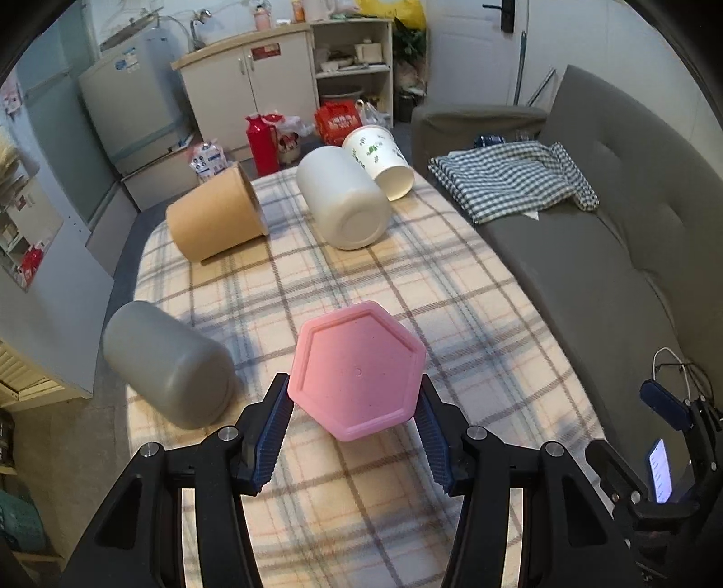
Ignore everything else; how wide is the pink hexagonal cup seen at column 357, row 368? Say it as you would aloud.
two inches
Of the white cup seen at column 373, row 145 and the checked cloth seen at column 493, row 182, which sits deeper in the scene?
the checked cloth
Depth estimate for the pink hexagonal cup seen at column 357, row 368, please. Say it as you would aloud.
four inches
